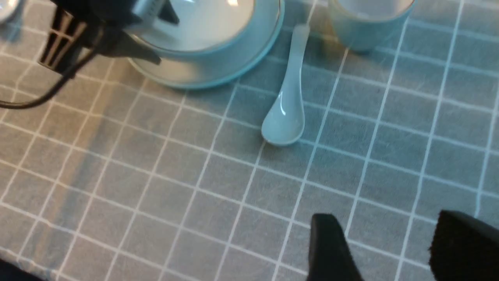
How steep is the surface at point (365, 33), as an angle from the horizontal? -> approx. 79 degrees
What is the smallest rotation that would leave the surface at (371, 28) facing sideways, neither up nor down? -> approx. 10 degrees
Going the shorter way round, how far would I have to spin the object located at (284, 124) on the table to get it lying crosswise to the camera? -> approx. 73 degrees
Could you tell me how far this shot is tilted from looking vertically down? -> approx. 19 degrees
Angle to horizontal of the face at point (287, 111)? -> approx. 12 degrees
